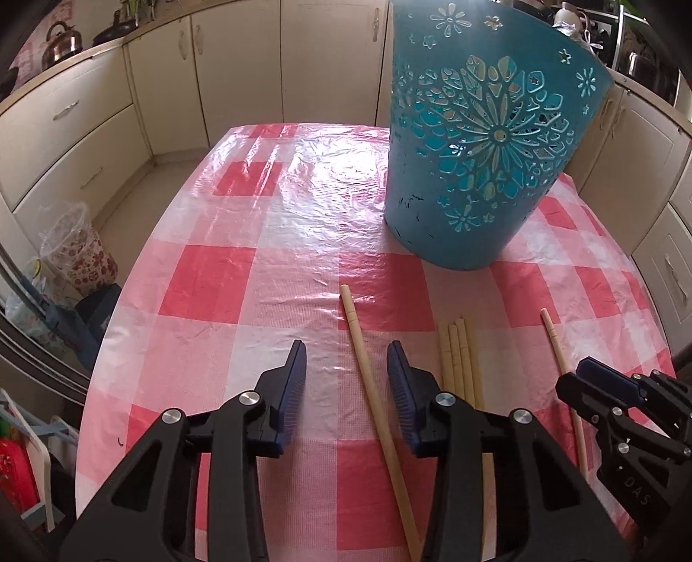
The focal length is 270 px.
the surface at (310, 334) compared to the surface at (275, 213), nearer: The surface at (310, 334)
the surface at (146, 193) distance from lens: 92 centimetres
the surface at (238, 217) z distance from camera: 18 centimetres
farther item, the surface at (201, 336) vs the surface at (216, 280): The surface at (216, 280)
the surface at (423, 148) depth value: 12 centimetres
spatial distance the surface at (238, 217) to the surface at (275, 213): 3 centimetres
